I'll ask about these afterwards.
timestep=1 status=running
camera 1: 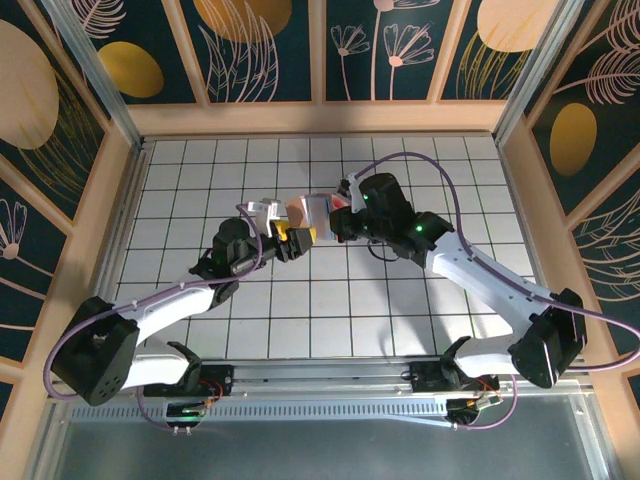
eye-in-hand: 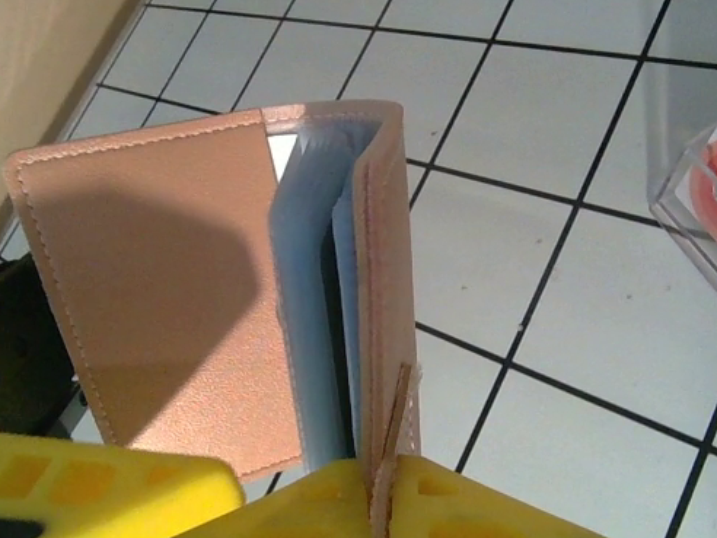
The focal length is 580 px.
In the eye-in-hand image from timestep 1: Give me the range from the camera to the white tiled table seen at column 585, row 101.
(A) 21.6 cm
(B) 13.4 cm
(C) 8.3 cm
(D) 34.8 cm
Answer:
D
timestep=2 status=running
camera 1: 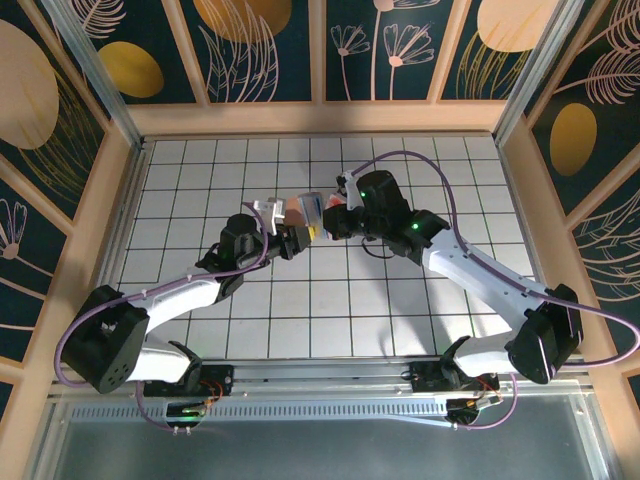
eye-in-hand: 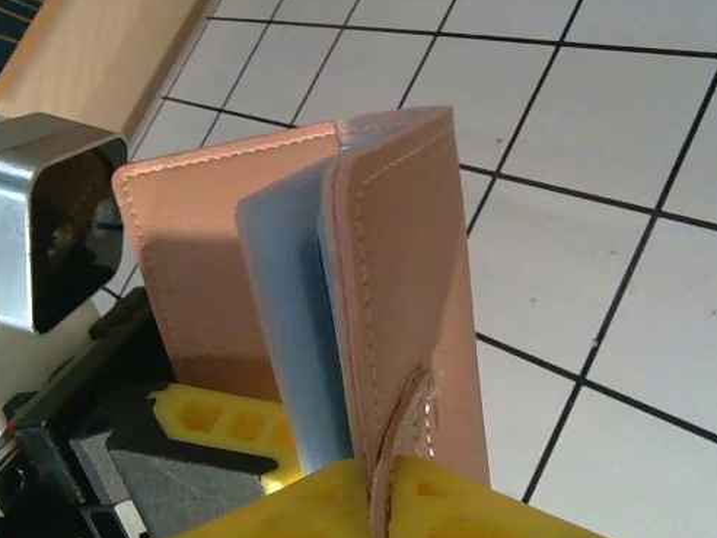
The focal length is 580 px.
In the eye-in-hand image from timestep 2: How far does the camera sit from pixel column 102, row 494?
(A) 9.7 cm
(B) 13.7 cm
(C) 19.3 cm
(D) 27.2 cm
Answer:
B
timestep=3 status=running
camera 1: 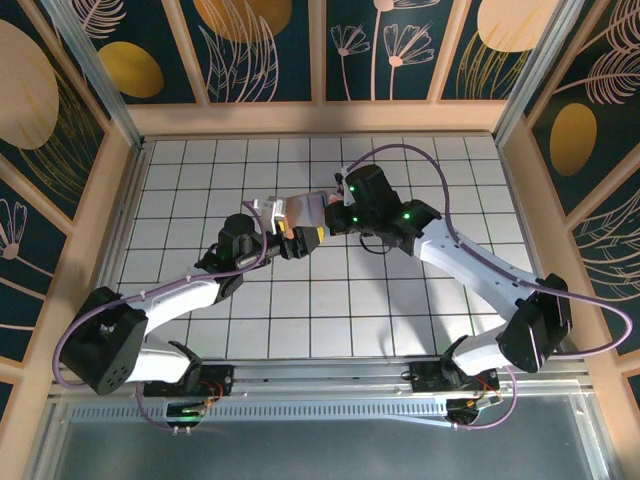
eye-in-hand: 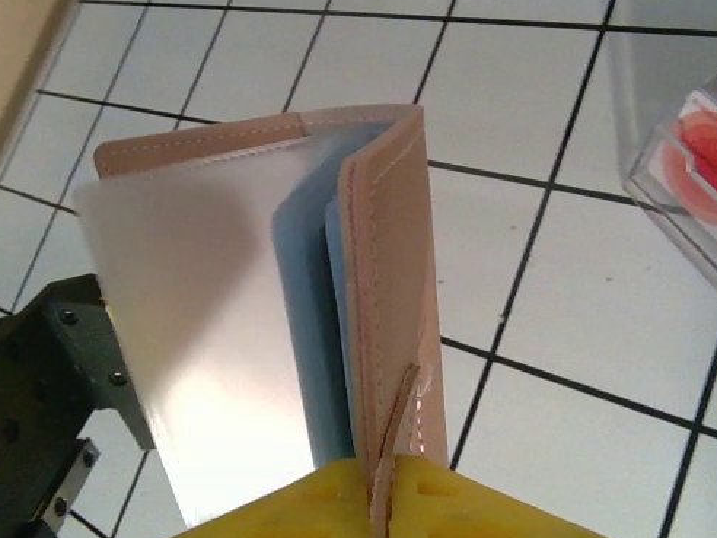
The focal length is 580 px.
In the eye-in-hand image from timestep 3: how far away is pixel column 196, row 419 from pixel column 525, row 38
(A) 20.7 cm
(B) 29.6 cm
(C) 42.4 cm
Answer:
B
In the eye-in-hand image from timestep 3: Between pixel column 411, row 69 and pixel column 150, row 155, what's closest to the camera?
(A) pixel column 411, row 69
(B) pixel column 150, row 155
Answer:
B
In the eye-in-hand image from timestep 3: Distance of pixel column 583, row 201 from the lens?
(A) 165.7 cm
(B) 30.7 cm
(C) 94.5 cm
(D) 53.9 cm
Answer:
B
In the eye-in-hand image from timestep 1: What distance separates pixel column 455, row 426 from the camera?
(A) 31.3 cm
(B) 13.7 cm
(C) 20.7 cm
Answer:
A
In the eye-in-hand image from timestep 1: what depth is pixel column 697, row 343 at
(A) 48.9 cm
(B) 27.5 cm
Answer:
B
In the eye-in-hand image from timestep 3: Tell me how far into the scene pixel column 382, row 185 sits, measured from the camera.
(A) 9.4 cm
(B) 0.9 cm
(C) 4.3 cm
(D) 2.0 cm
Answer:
A
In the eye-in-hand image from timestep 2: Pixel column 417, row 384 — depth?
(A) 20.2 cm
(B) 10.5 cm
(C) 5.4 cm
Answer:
B
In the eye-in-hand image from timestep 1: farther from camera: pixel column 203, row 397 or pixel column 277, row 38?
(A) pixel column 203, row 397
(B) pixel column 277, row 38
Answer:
B
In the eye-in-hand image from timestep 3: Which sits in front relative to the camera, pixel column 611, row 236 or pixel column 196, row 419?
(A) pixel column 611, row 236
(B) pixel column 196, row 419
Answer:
B
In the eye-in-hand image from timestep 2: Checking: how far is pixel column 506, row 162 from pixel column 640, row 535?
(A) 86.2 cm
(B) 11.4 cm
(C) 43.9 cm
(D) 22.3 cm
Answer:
D
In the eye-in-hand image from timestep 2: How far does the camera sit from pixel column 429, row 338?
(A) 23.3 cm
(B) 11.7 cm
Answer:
B
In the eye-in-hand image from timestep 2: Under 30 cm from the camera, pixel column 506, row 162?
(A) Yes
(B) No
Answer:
B
